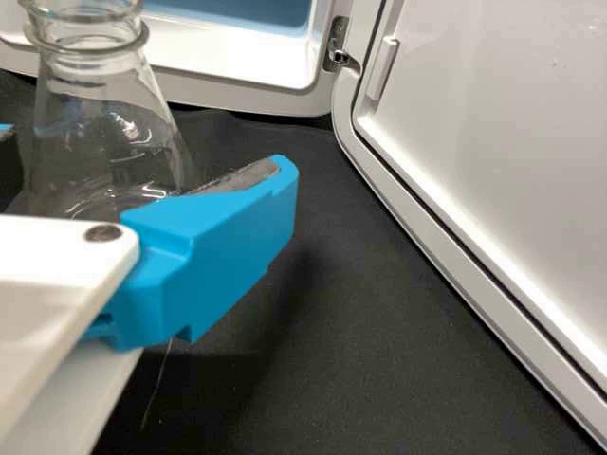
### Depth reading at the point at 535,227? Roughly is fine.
7 inches

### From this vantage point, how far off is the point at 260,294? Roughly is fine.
8 inches

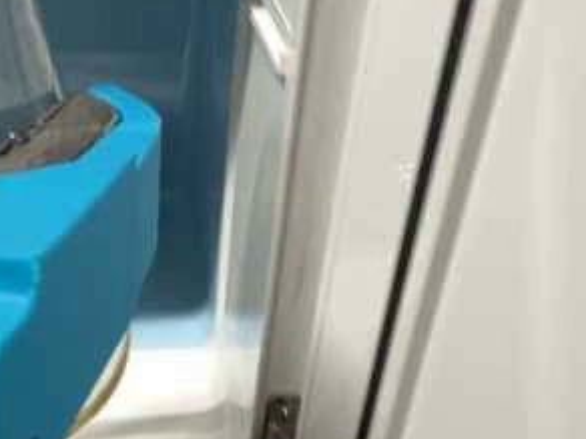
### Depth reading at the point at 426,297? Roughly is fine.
8 inches

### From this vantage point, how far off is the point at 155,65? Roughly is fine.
17 inches

